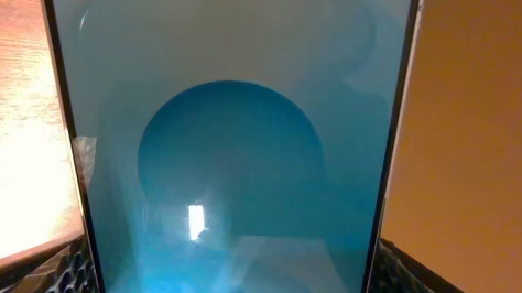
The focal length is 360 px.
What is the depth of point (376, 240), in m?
0.088
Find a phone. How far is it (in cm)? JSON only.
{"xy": [231, 39], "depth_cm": 7.1}
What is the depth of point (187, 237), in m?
0.087
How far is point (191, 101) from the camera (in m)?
0.075
